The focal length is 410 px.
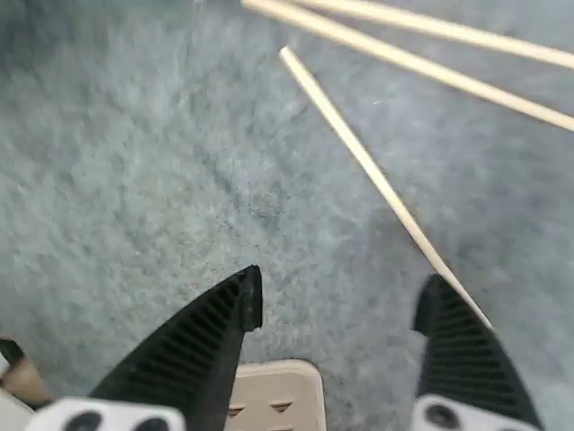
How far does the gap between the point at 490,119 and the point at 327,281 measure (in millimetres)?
119

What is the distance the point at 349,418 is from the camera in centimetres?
27.1

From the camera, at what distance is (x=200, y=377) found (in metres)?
0.089

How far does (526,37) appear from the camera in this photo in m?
0.191

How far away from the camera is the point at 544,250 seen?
0.767 feet

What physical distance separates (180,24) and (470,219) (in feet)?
0.577

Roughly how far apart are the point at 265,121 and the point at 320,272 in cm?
8.9

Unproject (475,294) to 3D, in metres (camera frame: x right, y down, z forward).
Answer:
(0.114, 0.049, 0.243)

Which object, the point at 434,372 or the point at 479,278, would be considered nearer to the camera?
the point at 434,372

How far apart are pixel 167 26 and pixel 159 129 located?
0.046 metres

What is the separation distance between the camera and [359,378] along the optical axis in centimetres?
25.9

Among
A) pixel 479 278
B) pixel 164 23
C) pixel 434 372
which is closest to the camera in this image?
pixel 434 372

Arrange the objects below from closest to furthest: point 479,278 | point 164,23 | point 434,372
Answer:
point 434,372
point 164,23
point 479,278

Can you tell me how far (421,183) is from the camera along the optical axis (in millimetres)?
215

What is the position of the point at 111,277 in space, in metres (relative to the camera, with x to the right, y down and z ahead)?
(-0.094, 0.036, 0.223)

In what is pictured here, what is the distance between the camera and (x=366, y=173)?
210 millimetres

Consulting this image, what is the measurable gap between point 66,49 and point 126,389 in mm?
158

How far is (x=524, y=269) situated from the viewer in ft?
0.780

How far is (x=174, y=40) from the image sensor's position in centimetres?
18.1

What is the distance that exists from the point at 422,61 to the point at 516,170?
0.078 meters

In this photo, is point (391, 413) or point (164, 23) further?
point (391, 413)

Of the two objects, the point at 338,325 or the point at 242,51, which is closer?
the point at 242,51

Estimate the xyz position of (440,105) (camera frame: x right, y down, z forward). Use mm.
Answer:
(77, -52, 201)
